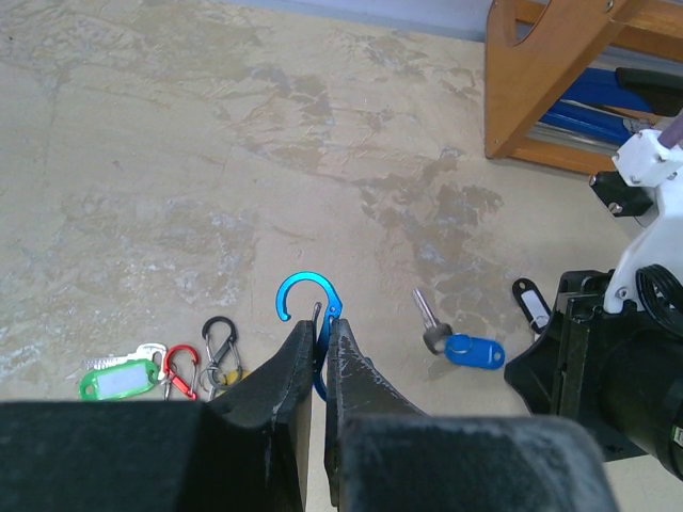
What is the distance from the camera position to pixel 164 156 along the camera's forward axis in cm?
33.0

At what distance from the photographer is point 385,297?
319 millimetres

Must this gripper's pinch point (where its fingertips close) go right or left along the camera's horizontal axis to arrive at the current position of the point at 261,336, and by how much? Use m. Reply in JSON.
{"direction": "left", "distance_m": 0.052}

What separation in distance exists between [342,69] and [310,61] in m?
0.031

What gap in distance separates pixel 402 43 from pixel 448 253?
0.223 meters

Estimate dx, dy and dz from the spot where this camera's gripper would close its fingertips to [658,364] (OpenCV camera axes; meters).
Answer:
(0.143, 0.020, 0.029)

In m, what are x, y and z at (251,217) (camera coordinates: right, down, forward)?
(-0.075, -0.033, 0.324)

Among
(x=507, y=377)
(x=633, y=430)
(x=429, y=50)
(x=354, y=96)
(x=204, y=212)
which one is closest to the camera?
(x=633, y=430)

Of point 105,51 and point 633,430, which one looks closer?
point 633,430

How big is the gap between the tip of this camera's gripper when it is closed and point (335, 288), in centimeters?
16.7

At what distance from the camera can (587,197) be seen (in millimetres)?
380

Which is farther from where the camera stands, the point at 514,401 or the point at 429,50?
the point at 429,50

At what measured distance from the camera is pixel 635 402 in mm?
179

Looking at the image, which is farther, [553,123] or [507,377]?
[553,123]

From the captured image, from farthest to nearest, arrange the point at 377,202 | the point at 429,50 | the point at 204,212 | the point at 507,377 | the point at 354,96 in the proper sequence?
the point at 429,50 → the point at 354,96 → the point at 377,202 → the point at 204,212 → the point at 507,377

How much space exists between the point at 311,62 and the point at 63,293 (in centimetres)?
28.2

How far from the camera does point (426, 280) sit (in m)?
0.329

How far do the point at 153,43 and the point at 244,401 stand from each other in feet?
1.290

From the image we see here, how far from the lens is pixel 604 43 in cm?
24.4

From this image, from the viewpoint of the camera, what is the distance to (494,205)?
1.188 feet

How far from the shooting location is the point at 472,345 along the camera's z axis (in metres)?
0.308

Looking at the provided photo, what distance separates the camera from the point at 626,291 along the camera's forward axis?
0.629 feet

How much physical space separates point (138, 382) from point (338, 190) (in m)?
0.203

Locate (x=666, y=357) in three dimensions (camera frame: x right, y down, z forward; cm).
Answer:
(13.8, 4.2, 17.7)

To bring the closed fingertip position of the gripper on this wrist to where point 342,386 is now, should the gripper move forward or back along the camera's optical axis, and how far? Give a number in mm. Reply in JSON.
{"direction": "back", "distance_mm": 63}

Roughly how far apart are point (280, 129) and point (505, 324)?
246 mm

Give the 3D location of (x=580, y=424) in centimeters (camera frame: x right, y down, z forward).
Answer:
(11.5, 8.1, 20.2)
